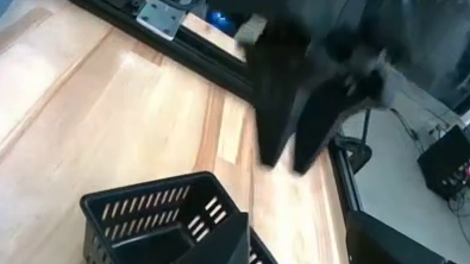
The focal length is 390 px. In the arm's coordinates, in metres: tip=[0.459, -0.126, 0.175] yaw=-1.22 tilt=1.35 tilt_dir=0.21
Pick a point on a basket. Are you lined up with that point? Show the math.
Basket: at (151, 218)
Where the gripper would land if lowered vertically: below the picture
Gap right in the picture: about -0.020 m
Gap up in the picture: about 0.136 m
Picture right, in the arm's axes = (cos(yaw), sin(yaw)) = (cos(-1.22), sin(-1.22)) = (0.344, -0.939)
Picture up, in the arm's axes = (-sin(yaw), cos(yaw)) = (0.939, 0.344)
Move = gap right * picture right + gap up * picture up = -0.020 * (0.344, -0.939) + 0.136 * (0.939, 0.344) = (0.121, 0.066) m
New position = tip + move = (0.459, -0.126) + (0.121, 0.066) = (0.580, -0.060) m
Distance to move = sqrt(0.121^2 + 0.066^2) = 0.138 m
Lined up (within 0.02 m)? 0.138 >= 0.02, so no
